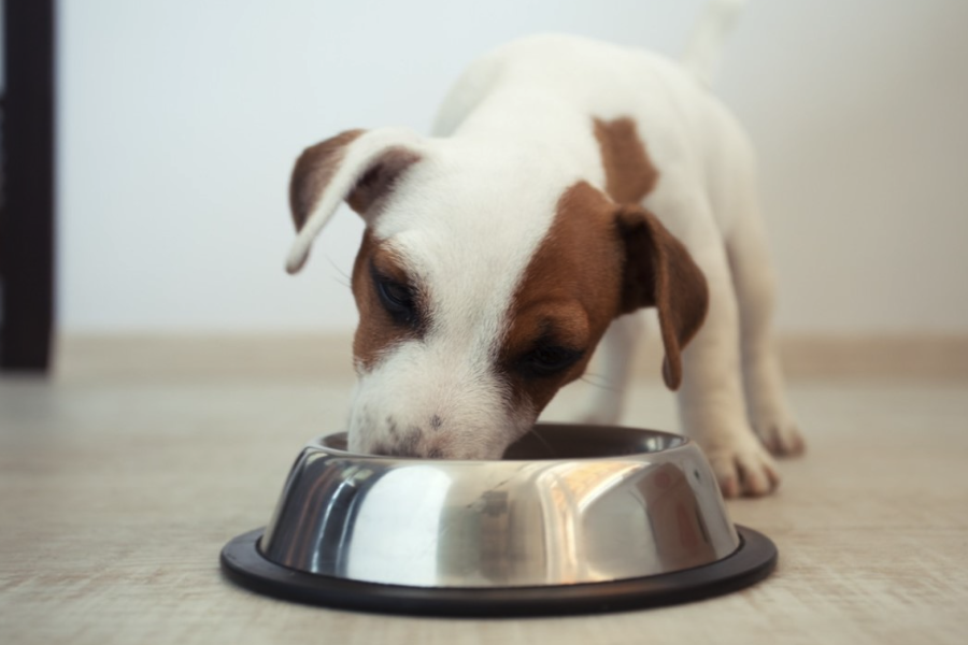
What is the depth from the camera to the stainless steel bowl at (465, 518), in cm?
36.0
